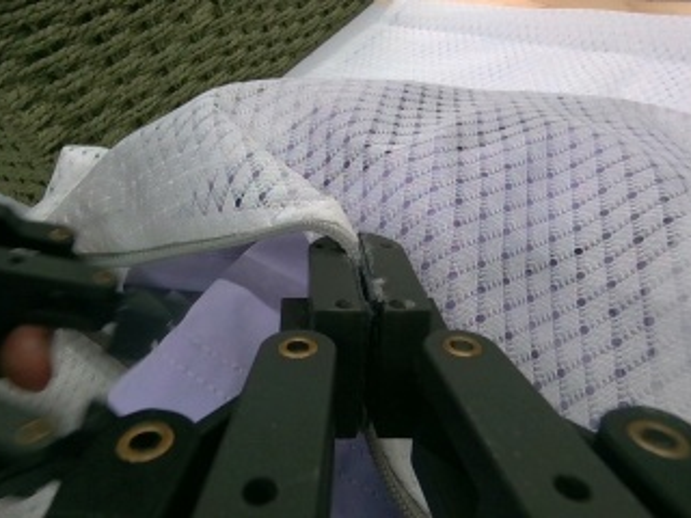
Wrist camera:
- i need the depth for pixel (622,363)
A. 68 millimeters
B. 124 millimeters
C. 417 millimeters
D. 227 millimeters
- B.
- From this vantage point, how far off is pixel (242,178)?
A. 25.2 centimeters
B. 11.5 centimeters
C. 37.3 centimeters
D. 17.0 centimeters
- B.
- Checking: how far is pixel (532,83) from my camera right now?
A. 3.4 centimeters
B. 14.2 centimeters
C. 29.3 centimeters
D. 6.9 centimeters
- C.
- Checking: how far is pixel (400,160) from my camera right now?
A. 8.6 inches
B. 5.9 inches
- B.
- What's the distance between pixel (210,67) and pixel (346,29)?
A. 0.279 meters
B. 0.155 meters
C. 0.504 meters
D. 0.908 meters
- B.
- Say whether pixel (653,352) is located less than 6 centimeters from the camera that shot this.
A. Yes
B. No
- B.
